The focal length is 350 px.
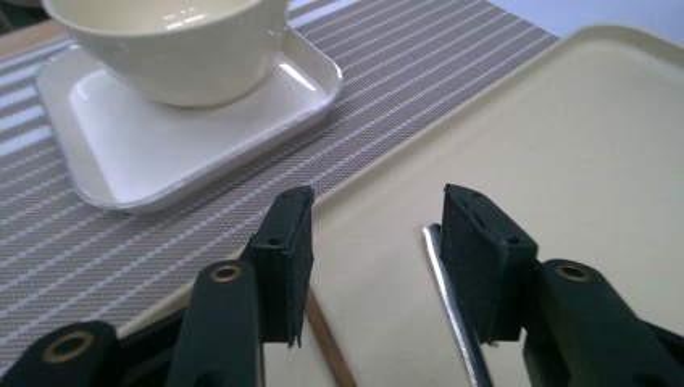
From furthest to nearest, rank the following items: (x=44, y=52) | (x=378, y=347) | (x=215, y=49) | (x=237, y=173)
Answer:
1. (x=44, y=52)
2. (x=237, y=173)
3. (x=215, y=49)
4. (x=378, y=347)

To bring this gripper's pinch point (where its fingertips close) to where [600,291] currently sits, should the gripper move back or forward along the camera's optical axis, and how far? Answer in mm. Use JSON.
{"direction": "back", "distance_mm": 51}

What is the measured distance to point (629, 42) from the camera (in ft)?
0.778

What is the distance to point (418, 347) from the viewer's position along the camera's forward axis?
5.43 inches

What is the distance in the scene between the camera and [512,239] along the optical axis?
74 millimetres

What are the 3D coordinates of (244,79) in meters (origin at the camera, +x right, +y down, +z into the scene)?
(-0.056, -0.064, 0.198)

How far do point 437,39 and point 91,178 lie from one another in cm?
23.8

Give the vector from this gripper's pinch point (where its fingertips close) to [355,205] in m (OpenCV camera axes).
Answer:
(-0.003, -0.001, 0.060)

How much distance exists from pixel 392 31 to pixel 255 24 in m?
0.130

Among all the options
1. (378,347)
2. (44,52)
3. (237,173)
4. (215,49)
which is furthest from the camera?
(44,52)

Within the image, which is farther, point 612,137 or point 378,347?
point 612,137

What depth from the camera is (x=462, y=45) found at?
0.250 meters

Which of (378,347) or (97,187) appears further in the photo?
(97,187)

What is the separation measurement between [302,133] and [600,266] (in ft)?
0.533

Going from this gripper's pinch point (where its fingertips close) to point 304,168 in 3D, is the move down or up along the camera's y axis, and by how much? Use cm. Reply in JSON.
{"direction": "up", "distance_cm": 2.1}

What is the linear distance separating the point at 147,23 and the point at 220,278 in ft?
0.719

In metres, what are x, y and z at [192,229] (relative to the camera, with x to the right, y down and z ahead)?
(-0.074, 0.018, 0.171)

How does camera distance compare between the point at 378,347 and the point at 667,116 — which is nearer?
the point at 378,347

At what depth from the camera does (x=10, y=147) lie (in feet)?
0.669

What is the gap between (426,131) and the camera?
0.605 ft

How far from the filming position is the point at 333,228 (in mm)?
167

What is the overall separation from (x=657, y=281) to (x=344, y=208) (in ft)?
0.462

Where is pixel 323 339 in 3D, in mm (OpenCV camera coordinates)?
(-8, 58, 139)

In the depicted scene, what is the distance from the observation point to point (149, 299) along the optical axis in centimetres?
15.2

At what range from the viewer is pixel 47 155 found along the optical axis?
20.0 centimetres

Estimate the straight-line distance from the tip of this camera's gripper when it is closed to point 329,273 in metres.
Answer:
0.052

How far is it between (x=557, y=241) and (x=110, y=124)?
0.834ft
